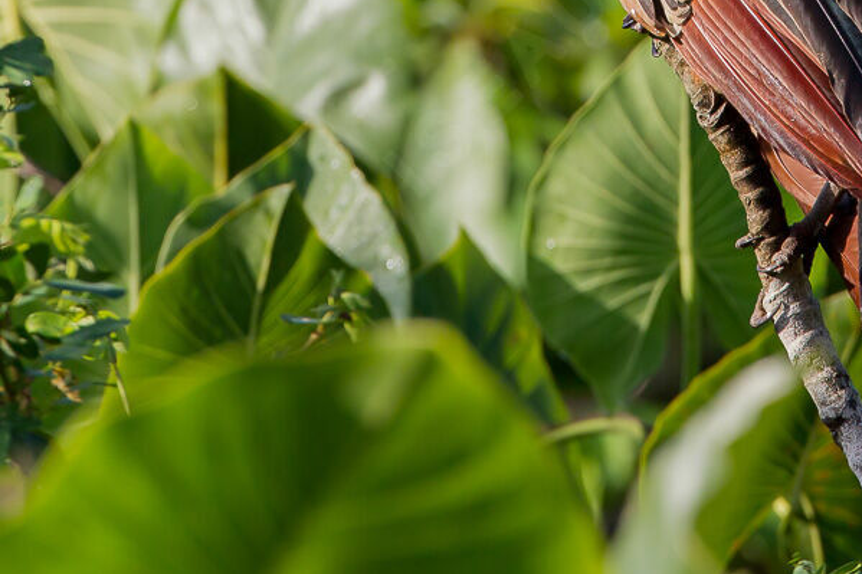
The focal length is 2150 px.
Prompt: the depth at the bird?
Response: I'd estimate 3.7 feet.

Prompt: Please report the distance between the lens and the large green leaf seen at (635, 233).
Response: It's roughly 4.3 feet from the lens.

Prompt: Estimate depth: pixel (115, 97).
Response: It's roughly 4.8 feet from the lens.

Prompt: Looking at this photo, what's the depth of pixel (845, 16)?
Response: About 3.7 feet.

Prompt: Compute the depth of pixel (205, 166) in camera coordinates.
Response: 4.4 feet.

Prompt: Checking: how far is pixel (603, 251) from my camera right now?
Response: Approximately 4.3 feet.

